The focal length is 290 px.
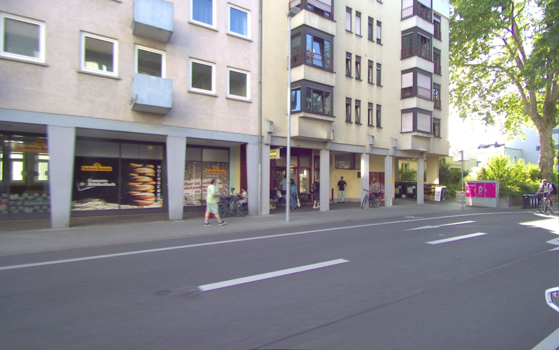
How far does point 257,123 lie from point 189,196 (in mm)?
5207

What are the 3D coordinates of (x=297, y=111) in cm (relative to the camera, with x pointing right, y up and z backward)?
(79, 314, -1429)

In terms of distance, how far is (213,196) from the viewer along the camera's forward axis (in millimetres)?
10921

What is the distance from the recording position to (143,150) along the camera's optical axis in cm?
1394

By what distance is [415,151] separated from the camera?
21.2 meters

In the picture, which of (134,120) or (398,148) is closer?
(134,120)

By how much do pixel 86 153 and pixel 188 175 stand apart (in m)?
4.55

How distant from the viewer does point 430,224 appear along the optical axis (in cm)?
1010

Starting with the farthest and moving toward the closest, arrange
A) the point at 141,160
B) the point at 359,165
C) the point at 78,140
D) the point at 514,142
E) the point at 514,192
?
1. the point at 514,142
2. the point at 514,192
3. the point at 359,165
4. the point at 141,160
5. the point at 78,140

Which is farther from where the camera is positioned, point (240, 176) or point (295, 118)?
point (240, 176)

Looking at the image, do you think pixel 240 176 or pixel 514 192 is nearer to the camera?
pixel 240 176

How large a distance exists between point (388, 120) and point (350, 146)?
411 cm

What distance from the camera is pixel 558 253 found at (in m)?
5.91

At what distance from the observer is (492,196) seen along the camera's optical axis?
804 inches

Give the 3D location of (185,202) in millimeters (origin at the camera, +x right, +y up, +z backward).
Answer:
(-5030, -1267, -15023)

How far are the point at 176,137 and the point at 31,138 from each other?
7.48 m

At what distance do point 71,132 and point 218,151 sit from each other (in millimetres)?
7105

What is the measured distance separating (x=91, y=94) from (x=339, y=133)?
12119 millimetres

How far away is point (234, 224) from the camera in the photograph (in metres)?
10.6

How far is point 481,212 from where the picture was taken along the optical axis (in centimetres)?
1395

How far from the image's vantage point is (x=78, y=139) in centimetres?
1254

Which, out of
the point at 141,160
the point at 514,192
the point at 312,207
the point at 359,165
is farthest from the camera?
the point at 514,192

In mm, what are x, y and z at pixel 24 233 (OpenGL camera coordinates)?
(-7516, -1593, -8389)
